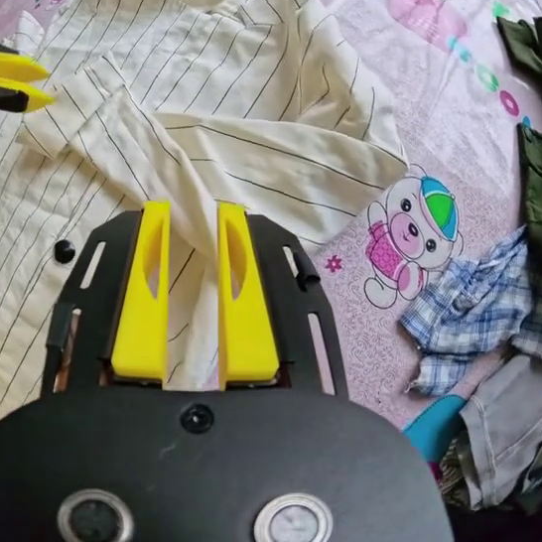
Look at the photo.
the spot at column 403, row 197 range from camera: 22.5 centimetres.
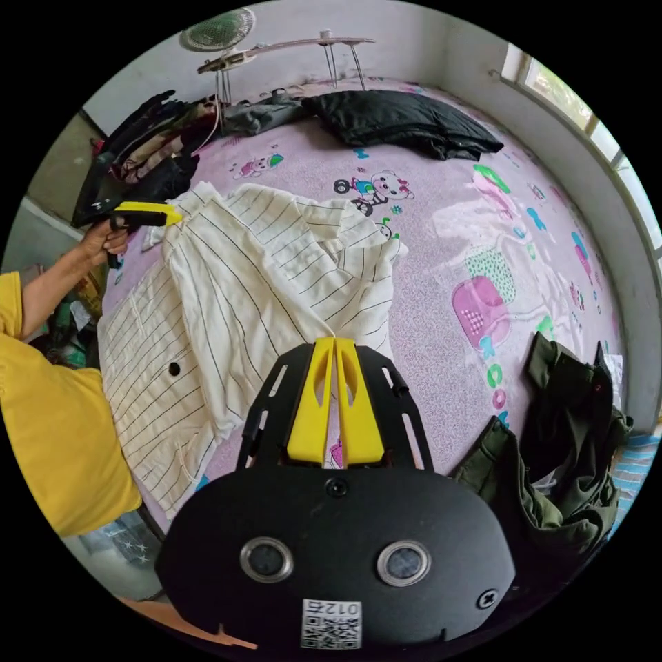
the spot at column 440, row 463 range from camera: 21.6 centimetres.
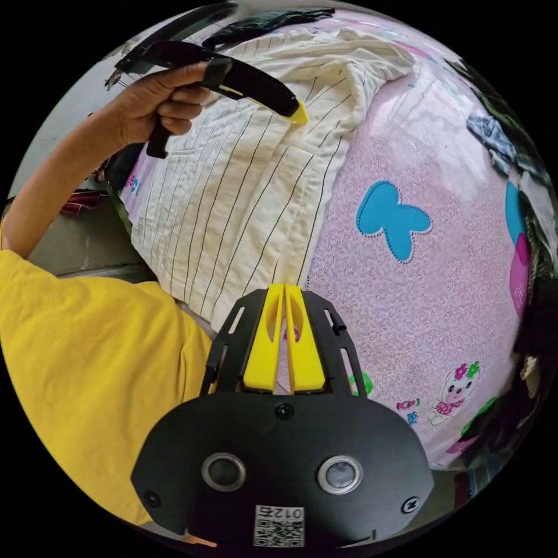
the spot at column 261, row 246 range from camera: 17.1 centimetres.
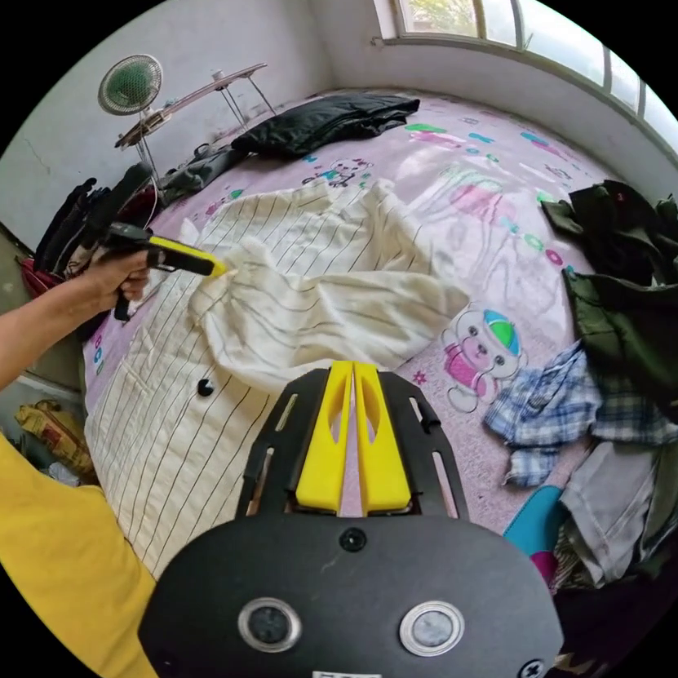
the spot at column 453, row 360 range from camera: 20.9 centimetres.
